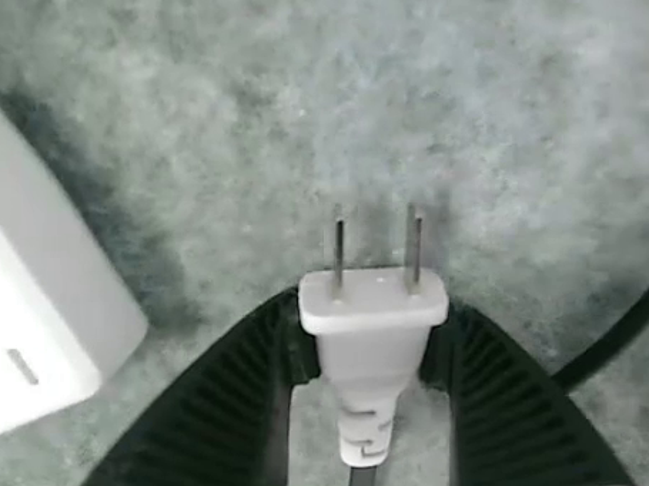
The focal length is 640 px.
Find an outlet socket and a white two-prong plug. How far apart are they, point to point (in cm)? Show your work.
Outlet socket: at (12, 287), depth ≈ 9.4 cm
White two-prong plug: at (370, 329), depth ≈ 10.4 cm
Offset across the image ≈ 5.2 cm
Depth offset = 10.4 - 9.4 = 1.0 cm
Straight-line distance = sqrt(offset across the image^2 + depth offset^2) = sqrt(5.2^2 + 1.0^2) = 5.3 cm
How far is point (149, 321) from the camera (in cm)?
12.0
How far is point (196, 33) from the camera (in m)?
0.10
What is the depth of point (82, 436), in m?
0.13
